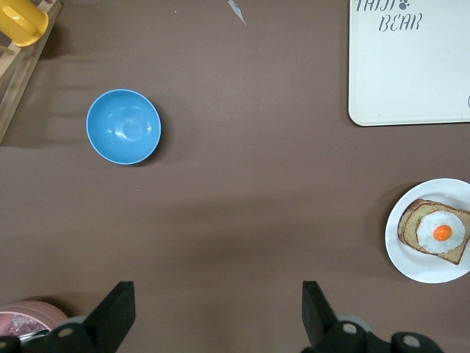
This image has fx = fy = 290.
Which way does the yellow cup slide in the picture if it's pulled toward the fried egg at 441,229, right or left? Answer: Right.
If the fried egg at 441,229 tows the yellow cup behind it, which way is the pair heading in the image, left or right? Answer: Right.
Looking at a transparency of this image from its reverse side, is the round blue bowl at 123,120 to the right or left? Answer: Right.
